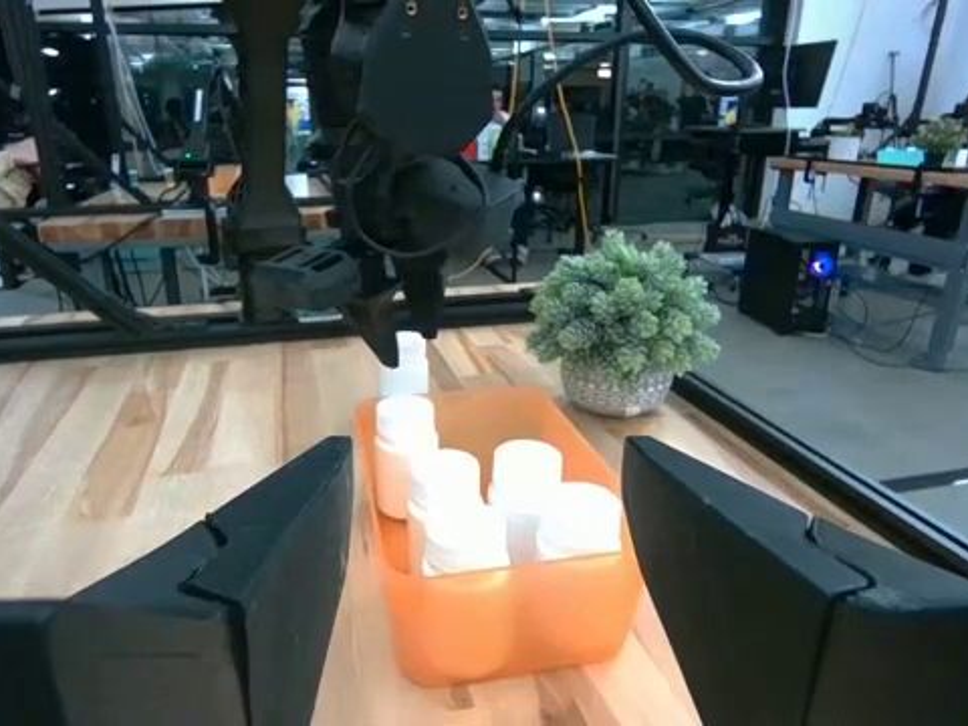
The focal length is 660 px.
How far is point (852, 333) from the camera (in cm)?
346.7
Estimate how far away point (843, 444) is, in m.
2.401
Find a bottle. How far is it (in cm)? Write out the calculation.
Position in the image: (406, 412)
Edge pixels: (403, 519), (407, 396)
Span in the image = √((407 - 403)² + (519 - 396)²) = 123 px
True span ≈ 7.9 cm
Depth = focal length · true span / span in the image = 660 · 7.9 / 123 = 42.4 cm
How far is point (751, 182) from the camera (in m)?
4.208
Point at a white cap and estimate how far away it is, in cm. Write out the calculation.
Position in the image: (464, 525)
Edge pixels: (425, 541), (505, 532)
Span in the image = √((505 - 425)² + (541 - 532)²) = 81 px
True span ≈ 3.8 cm
Depth = focal length · true span / span in the image = 660 · 3.8 / 81 = 31.0 cm
